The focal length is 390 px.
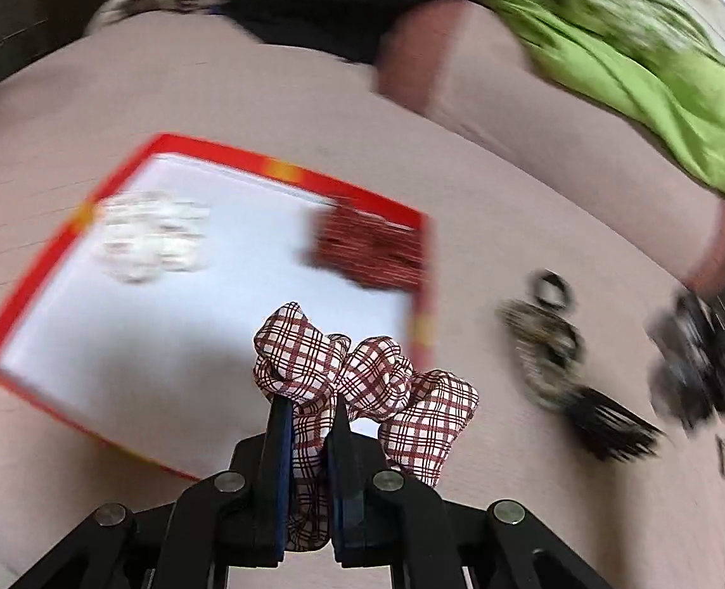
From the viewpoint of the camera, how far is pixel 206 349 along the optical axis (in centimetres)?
23.0

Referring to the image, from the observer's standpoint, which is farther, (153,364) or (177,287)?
(177,287)

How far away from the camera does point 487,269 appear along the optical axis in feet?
1.26

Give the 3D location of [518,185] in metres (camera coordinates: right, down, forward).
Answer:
(0.236, -0.161, 0.534)

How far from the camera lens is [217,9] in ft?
1.95

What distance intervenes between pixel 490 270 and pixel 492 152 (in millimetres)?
316

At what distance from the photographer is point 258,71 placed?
49.4 cm

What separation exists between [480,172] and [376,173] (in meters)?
0.18

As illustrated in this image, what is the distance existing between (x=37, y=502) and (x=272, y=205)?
0.954 ft

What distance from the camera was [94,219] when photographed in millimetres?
249

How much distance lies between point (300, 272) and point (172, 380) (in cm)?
12.5

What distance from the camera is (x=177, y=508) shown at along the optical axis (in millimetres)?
62

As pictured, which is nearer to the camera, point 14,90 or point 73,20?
point 14,90

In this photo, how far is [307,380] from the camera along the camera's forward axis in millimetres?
112

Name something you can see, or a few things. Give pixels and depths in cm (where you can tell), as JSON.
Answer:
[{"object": "dark red scrunchie", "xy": [372, 249], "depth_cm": 29.4}, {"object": "white scrunchie", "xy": [151, 242], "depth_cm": 22.0}, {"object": "green blanket", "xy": [654, 84]}, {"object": "red-and-white checked scrunchie", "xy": [366, 372], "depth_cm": 11.9}, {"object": "black hair tie", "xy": [556, 290]}, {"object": "leopard hair clip", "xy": [540, 350], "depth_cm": 34.2}]

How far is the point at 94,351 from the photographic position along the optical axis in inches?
7.86

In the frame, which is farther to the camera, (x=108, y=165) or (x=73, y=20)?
(x=73, y=20)

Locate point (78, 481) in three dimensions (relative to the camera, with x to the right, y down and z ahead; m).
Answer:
(-0.155, 0.106, 0.156)
